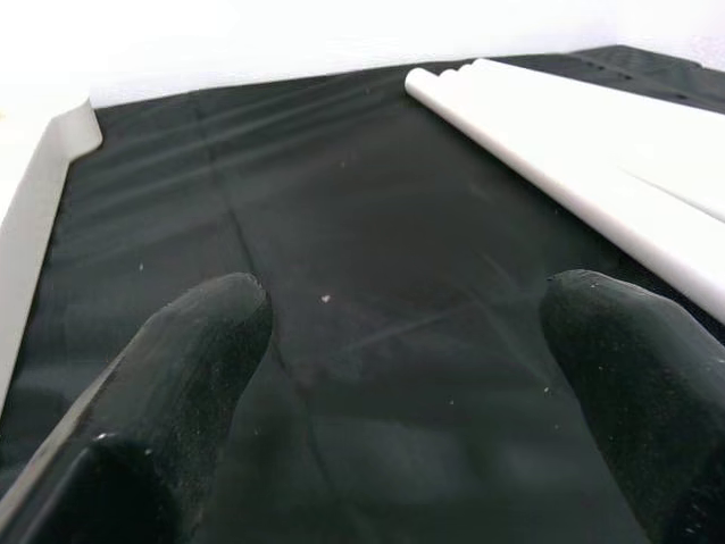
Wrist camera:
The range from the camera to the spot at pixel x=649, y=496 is 66 mm.
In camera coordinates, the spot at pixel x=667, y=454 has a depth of 62 mm.
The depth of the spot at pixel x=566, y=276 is 92 mm.
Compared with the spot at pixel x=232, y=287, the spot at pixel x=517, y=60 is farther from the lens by 462 mm.
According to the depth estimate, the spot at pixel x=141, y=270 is 239 mm from the camera.
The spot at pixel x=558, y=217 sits 279 mm from the camera.
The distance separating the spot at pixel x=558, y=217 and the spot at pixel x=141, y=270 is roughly 239 mm.
